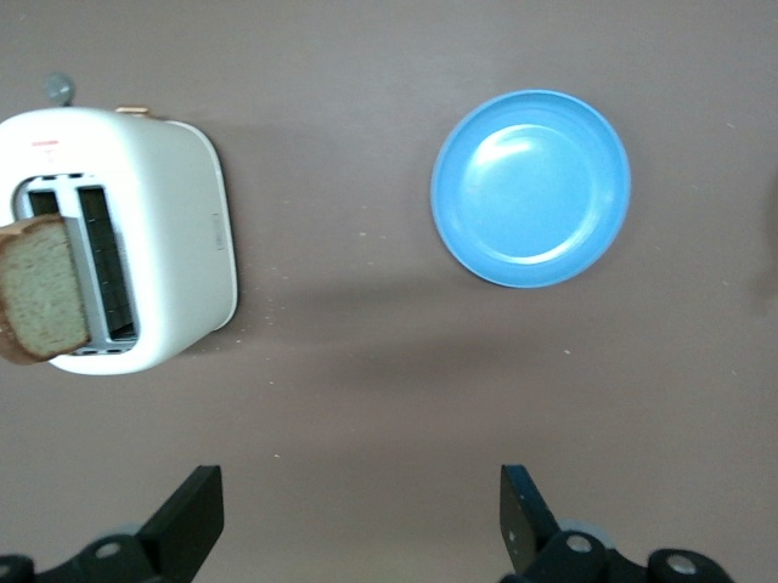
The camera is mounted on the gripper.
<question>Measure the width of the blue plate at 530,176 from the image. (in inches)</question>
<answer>I'd put it at 7.9 in.</answer>
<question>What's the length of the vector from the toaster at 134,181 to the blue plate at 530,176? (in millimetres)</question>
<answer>About 372 mm.</answer>
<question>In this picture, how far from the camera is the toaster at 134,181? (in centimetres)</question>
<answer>It's about 36.6 cm away.</answer>
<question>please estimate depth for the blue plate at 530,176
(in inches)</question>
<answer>19.5 in from the camera.</answer>
